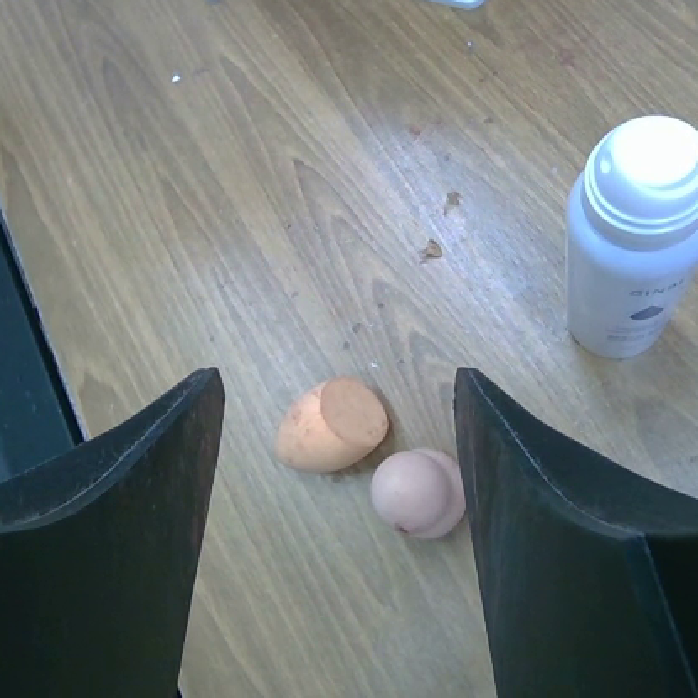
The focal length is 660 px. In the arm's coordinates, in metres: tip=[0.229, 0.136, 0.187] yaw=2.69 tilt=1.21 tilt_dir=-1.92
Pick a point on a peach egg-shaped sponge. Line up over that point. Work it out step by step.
Peach egg-shaped sponge: pixel (337, 421)
Going straight down, the gripper lands at: (452, 454)
Error right in the image ≈ -0.045 m
Error up in the image ≈ 0.014 m
Image right, in the arm's axes = (cos(yaw), sin(yaw)) = (cos(2.69), sin(2.69)) = (-0.900, 0.436)
Image up, in the arm's axes = (-sin(yaw), cos(yaw)) = (-0.436, -0.900)
Move = error right * image right + error up * image up = -0.045 * (-0.900, 0.436) + 0.014 * (-0.436, -0.900) = (0.034, -0.032) m
Target = tip + move = (0.229, 0.136) + (0.034, -0.032) = (0.263, 0.104) m
Distance to move = sqrt(0.034^2 + (-0.032)^2) = 0.047 m
Already lined up (within 0.02 m)? 0.047 >= 0.02, so no
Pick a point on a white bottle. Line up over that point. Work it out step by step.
White bottle: pixel (645, 202)
Going straight down, the gripper lands at: (452, 454)
Error right in the image ≈ 0.074 m
Error up in the image ≈ 0.047 m
Image right, in the arm's axes = (cos(yaw), sin(yaw)) = (cos(2.69), sin(2.69)) = (-0.900, 0.436)
Image up, in the arm's axes = (-sin(yaw), cos(yaw)) = (-0.436, -0.900)
Move = error right * image right + error up * image up = 0.074 * (-0.900, 0.436) + 0.047 * (-0.436, -0.900) = (-0.087, -0.010) m
Target = tip + move = (0.229, 0.136) + (-0.087, -0.010) = (0.142, 0.126) m
Distance to move = sqrt((-0.087)^2 + (-0.010)^2) = 0.088 m
Already lined up (within 0.02 m)? 0.088 >= 0.02, so no
